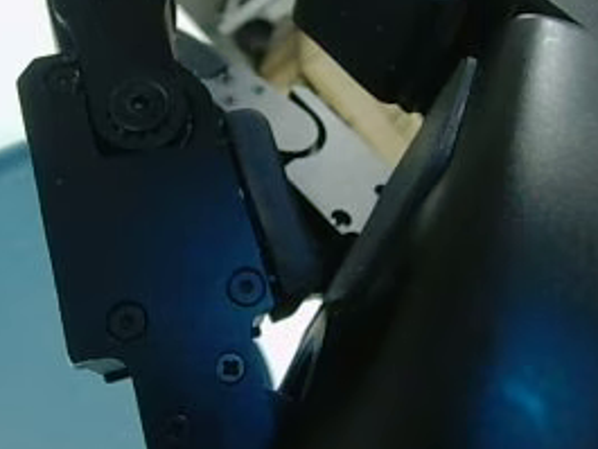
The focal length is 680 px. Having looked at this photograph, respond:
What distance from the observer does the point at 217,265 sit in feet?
0.249

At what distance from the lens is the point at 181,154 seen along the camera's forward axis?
78mm

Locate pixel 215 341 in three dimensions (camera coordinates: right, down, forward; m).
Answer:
(-0.009, 0.013, 0.074)

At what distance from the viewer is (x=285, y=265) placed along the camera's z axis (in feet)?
0.258

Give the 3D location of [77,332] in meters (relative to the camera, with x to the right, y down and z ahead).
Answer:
(-0.024, 0.012, 0.074)

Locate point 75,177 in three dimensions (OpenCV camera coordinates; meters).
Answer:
(-0.025, -0.005, 0.076)

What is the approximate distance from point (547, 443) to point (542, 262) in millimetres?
15

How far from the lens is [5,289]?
240 millimetres

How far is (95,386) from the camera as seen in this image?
0.255 meters

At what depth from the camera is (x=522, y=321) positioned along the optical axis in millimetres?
57

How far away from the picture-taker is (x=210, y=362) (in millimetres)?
74

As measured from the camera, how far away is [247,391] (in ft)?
0.239

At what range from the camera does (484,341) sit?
5.6cm
